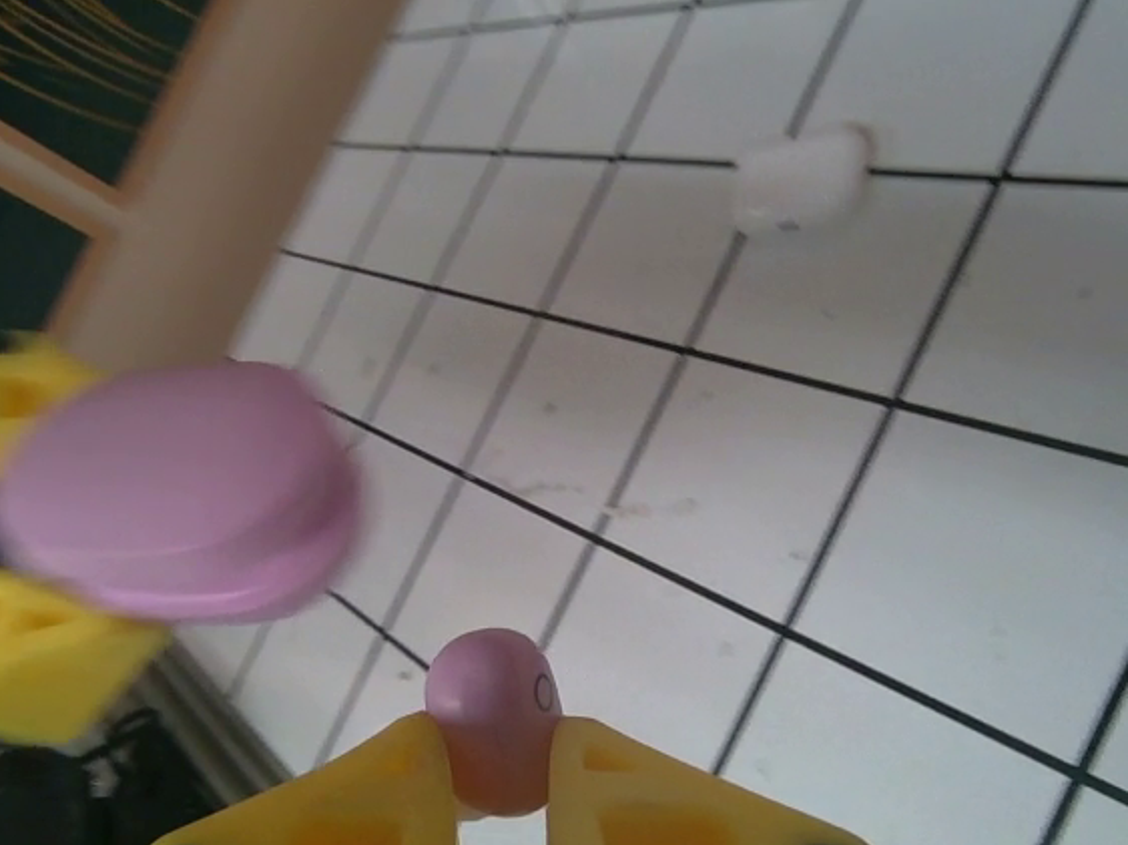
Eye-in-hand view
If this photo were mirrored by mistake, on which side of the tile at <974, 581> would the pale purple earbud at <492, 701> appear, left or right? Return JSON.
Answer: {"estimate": "right"}
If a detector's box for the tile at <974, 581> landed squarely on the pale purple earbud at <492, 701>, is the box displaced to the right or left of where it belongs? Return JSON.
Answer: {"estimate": "left"}
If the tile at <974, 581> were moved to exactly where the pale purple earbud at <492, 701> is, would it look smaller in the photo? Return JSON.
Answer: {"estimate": "no"}
